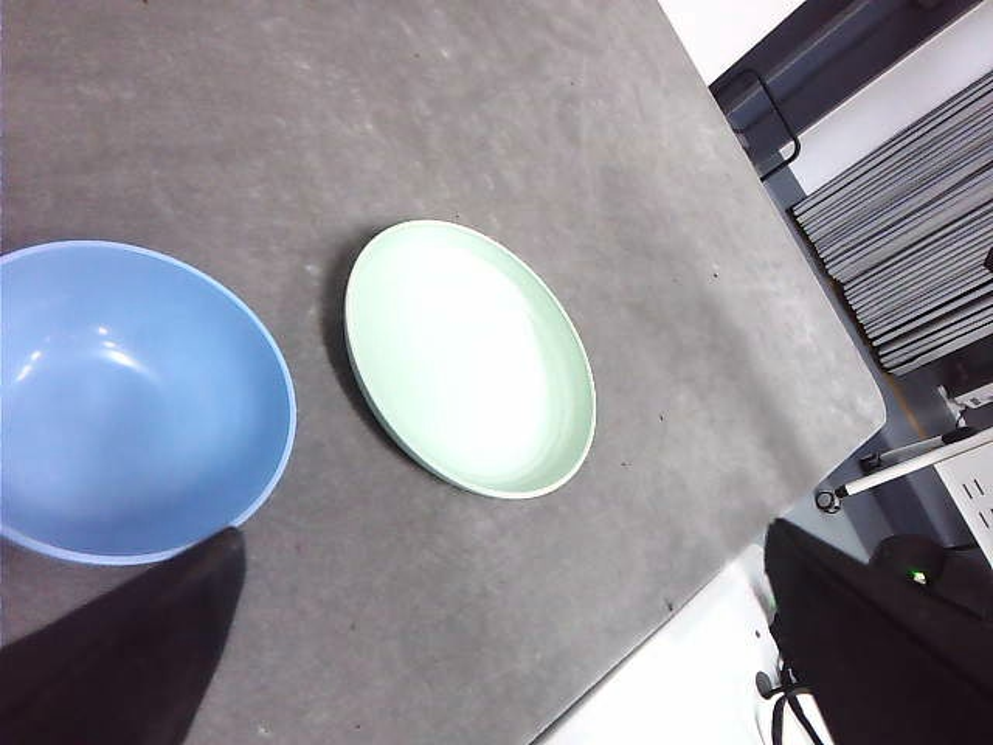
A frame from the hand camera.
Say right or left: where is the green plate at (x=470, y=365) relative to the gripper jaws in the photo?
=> left
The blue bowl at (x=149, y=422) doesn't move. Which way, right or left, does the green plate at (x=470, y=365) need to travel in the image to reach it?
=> left
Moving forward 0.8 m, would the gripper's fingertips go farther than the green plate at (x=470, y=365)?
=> yes
